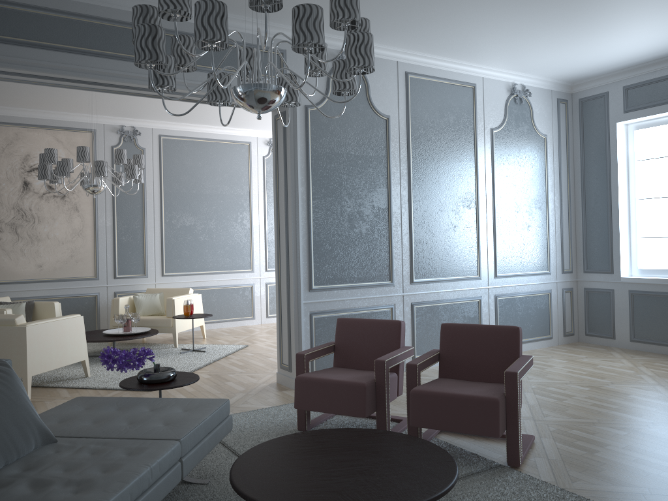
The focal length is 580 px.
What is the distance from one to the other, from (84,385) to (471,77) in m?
4.33

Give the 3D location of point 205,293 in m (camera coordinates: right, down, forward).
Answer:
(-1.73, 0.72, 7.78)

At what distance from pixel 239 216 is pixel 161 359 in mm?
2851

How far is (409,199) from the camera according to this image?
4997 mm

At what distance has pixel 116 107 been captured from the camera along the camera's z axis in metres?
6.70

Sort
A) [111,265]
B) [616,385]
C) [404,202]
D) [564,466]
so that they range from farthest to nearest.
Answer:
[111,265]
[404,202]
[616,385]
[564,466]

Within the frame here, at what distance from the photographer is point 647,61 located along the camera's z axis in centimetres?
542

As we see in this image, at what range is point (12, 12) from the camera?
11.3 ft

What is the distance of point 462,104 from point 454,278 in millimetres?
1611

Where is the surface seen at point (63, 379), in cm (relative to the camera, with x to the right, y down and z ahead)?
(-230, 118, 491)

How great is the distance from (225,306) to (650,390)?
5.33m

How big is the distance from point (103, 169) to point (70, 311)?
2371mm

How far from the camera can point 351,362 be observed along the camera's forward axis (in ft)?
11.8

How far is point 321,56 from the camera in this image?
2.74 meters

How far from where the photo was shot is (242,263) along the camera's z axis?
8082 millimetres

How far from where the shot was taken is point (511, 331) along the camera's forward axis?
3.16m

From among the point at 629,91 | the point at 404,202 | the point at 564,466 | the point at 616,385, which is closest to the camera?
the point at 564,466

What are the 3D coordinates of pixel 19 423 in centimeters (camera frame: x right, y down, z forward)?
(-111, 64, 204)

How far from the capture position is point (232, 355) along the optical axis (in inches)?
232

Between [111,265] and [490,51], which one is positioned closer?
[490,51]

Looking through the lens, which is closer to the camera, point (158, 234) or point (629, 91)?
point (629, 91)

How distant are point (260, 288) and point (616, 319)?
4.56 m

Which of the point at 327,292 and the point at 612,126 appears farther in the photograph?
the point at 612,126
